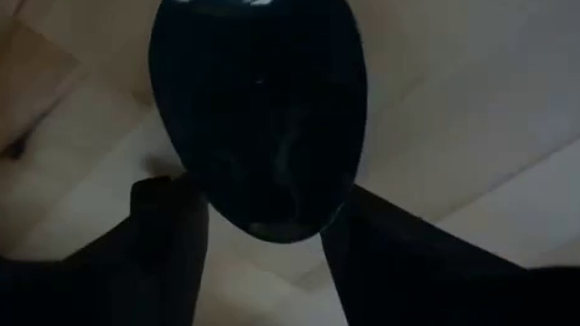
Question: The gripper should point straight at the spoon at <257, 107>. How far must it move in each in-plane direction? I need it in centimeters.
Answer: left: 0.6 cm; up: 3.2 cm

